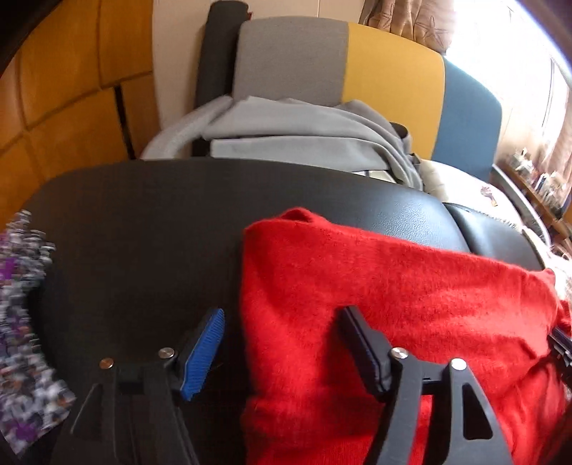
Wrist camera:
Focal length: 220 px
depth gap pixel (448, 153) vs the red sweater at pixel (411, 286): 0.489 meters
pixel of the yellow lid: not in the image
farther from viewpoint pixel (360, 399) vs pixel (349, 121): pixel (349, 121)
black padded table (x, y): (143, 222)
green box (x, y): not in view
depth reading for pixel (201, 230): 0.196 meters
